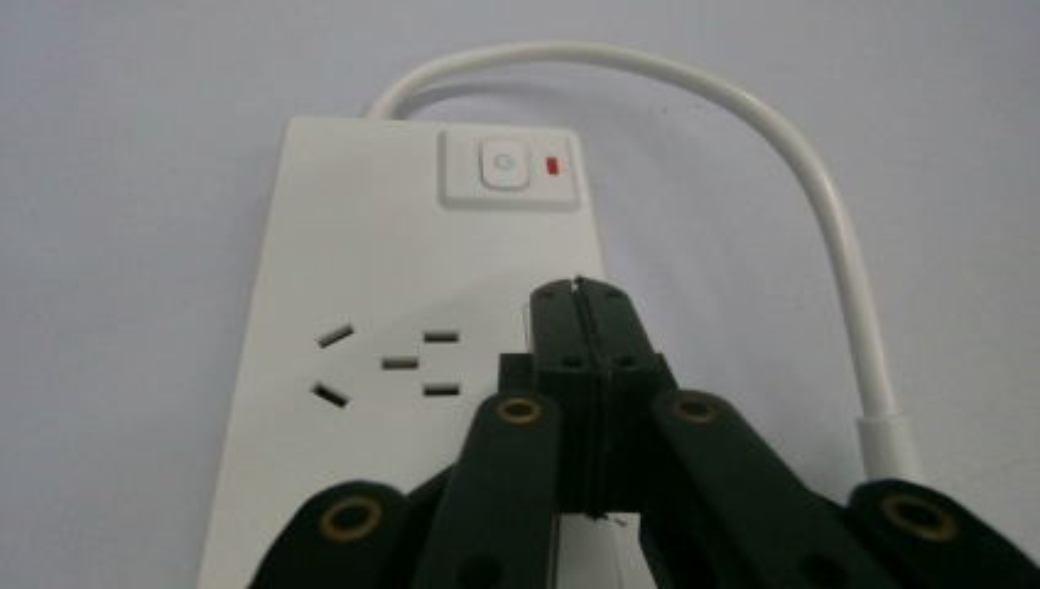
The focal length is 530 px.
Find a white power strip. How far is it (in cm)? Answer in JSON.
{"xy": [430, 219], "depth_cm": 13.7}
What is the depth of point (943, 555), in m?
0.05
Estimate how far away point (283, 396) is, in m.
0.11
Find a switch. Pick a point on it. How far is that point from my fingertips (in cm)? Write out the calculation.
Where the fingertips would meet: at (568, 325), depth ≈ 11.2 cm
Switch: at (504, 153), depth ≈ 14.8 cm
Ahead = object depth - fingertip depth = 14.8 - 11.2 = 3.6 cm
Right of the fingertips ≈ -1.5 cm
Down from the fingertips ≈ -4.6 cm
Straight-line distance = sqrt(ahead^2 + right^2 + down^2) = sqrt(3.6^2 + (-1.5)^2 + (-4.6)^2) = 6.0 cm
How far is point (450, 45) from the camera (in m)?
0.21
